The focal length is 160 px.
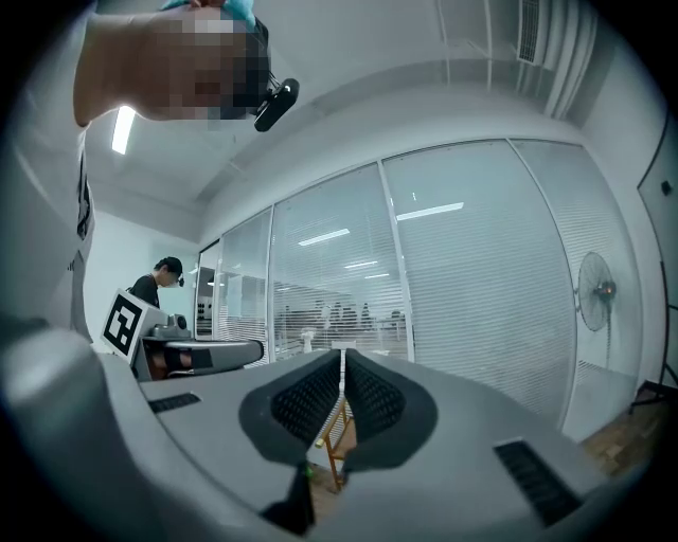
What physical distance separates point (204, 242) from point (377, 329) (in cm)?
295.6

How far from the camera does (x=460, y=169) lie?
32.62 inches

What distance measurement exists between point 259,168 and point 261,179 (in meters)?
0.291

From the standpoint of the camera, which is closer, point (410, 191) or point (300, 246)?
point (410, 191)

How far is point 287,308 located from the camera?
121.9 centimetres

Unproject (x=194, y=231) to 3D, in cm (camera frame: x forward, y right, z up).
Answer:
(231.2, -272.8, 81.6)

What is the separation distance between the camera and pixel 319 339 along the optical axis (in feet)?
3.464

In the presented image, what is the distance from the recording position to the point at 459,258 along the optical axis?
0.777 metres

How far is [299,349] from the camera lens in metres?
1.114

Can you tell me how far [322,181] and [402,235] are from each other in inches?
34.11

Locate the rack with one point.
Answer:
(337, 430)

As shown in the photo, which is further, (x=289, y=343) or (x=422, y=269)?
(x=289, y=343)

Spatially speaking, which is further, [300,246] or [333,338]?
[300,246]

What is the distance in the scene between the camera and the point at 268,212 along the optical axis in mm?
1554

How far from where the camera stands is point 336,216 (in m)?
1.177

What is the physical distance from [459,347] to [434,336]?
0.496ft

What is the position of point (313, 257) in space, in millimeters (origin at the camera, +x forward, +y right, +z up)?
(1196, -207, 130)

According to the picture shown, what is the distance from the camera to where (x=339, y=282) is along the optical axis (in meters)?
1.069
